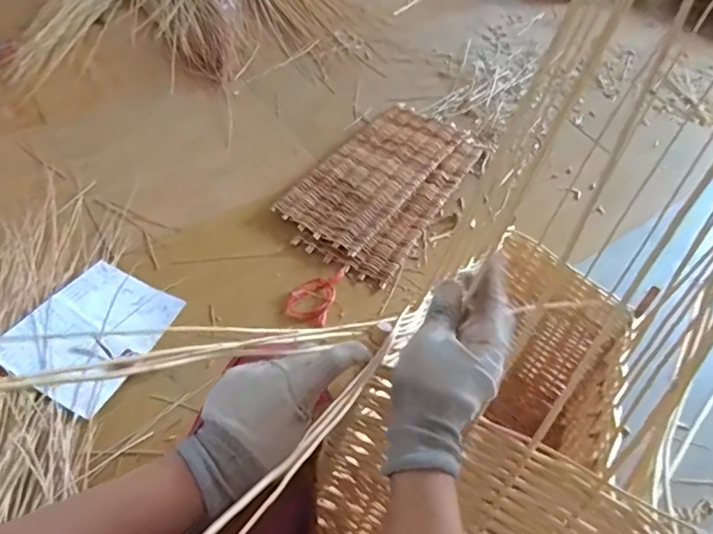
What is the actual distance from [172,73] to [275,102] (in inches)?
14.46

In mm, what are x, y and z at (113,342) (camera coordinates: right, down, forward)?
(-480, 150, 1023)

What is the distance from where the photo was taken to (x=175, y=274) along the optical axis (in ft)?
3.887

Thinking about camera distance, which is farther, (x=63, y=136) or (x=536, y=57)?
(x=536, y=57)

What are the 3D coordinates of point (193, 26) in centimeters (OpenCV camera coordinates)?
(-55.5, -82.1, 176.3)

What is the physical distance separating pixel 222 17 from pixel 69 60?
524mm

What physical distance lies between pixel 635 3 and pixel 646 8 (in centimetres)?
5.1

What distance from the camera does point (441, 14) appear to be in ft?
6.617

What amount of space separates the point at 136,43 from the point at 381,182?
1010 mm

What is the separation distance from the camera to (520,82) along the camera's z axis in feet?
5.638

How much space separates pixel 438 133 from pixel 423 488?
131.3 centimetres

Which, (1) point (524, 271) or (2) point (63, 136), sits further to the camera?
(2) point (63, 136)

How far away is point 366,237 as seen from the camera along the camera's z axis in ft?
4.091

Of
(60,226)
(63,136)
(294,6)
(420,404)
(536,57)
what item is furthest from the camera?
(294,6)

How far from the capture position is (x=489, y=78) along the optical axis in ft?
5.668

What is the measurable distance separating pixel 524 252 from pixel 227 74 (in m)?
1.151

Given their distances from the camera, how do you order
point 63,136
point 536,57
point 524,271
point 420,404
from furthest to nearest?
point 536,57 > point 63,136 > point 524,271 > point 420,404

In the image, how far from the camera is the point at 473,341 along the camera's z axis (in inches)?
14.91

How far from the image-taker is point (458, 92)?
5.501 ft

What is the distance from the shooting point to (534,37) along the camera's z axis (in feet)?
6.182

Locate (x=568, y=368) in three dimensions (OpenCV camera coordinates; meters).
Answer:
(0.400, 0.192, 0.978)

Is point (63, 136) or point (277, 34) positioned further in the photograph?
point (277, 34)

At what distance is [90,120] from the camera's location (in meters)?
1.524
